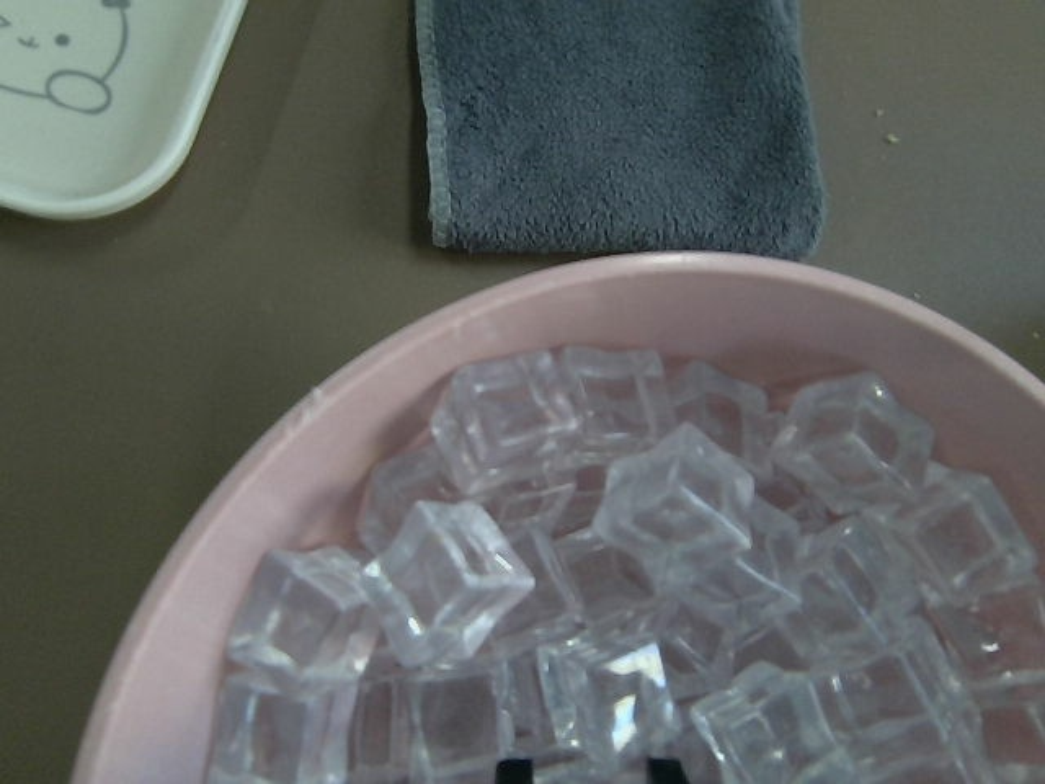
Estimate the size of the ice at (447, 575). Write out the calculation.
Real size ≈ 3.1 cm
Edges: (389, 639), (494, 525)
Size in pixels = sqrt((494 - 389)^2 + (639 - 525)^2) = 155 px
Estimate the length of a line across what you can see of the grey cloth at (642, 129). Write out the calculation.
Real size ≈ 11.8 cm
Edges: (428, 129), (812, 129)
Size in pixels = 812 - 428 = 384 px
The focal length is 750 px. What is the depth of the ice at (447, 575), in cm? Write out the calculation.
Distance = focal length * real size / size in pixels = 750 * 3.1 / 155 = 15.0 cm
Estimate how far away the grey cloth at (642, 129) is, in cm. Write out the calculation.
Distance = focal length * real size / size in pixels = 750 * 11.8 / 384 = 23.0 cm
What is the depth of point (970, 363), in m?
0.140
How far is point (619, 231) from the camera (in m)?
0.226
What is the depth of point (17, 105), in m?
0.218
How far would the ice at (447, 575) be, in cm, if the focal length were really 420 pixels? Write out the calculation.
Distance = focal length * real size / size in pixels = 420 * 3.1 / 155 = 8.4 cm
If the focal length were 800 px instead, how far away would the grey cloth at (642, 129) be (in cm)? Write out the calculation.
Distance = focal length * real size / size in pixels = 800 * 11.8 / 384 = 24.6 cm
